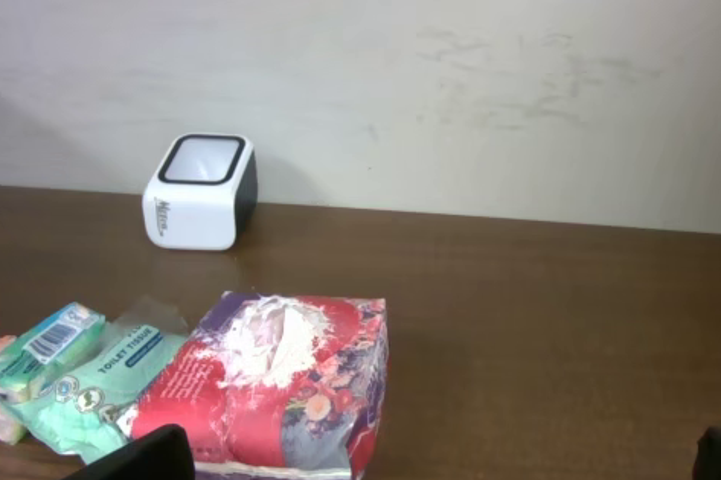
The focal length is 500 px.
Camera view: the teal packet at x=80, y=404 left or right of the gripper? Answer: left
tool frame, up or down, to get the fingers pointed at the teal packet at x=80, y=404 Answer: down
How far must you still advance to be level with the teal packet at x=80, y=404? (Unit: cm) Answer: 13.5
